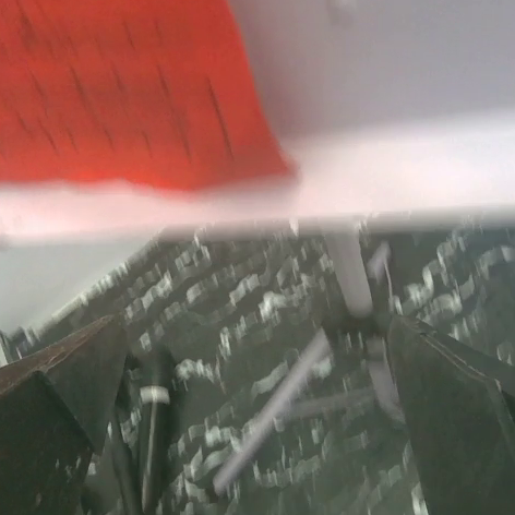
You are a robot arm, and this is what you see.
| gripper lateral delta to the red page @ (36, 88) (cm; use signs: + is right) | -7.8 |
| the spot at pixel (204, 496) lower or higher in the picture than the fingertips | lower |
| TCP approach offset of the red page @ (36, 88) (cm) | 7.5 |
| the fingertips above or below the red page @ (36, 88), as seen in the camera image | below |
